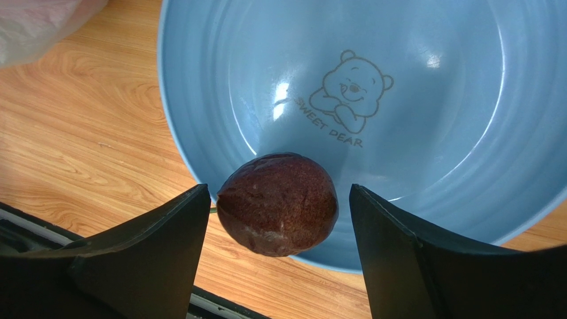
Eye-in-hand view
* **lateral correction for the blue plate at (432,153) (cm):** 7.9 to the right
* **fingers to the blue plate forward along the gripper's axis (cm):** 1.4
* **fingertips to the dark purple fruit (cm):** 2.1
